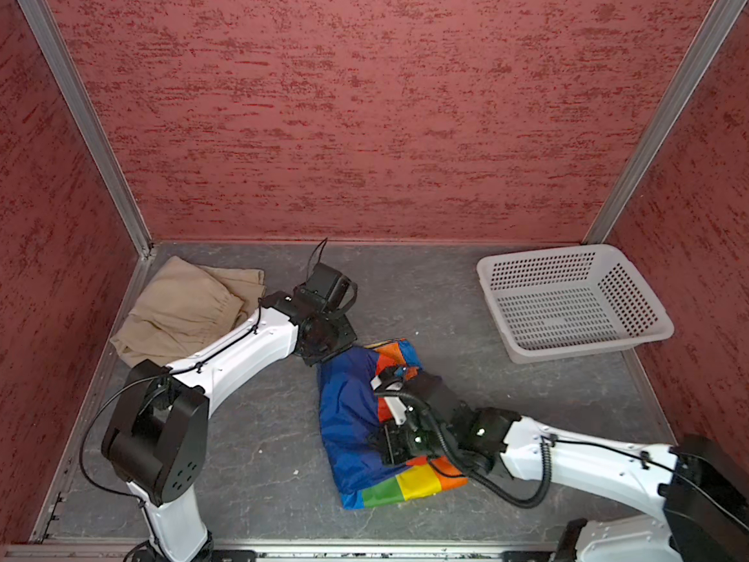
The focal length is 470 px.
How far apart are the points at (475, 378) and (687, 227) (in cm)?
51.4
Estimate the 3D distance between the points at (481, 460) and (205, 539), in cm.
39.8
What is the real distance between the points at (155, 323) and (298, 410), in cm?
38.2
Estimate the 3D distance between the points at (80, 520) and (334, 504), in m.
0.438
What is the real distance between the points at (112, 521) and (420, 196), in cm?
92.5
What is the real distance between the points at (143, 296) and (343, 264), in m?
0.485
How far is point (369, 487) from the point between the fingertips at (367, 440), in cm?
7.9
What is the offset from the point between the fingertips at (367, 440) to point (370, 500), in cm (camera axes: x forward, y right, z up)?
-1.6, 0.5, -9.7
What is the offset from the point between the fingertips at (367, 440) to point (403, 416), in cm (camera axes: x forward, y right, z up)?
-6.6, 5.4, 6.0
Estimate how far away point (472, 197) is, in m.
1.156
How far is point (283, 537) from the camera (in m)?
0.795
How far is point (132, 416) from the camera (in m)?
0.485
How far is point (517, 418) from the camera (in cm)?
60.0
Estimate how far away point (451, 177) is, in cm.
110.6
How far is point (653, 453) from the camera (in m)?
0.476
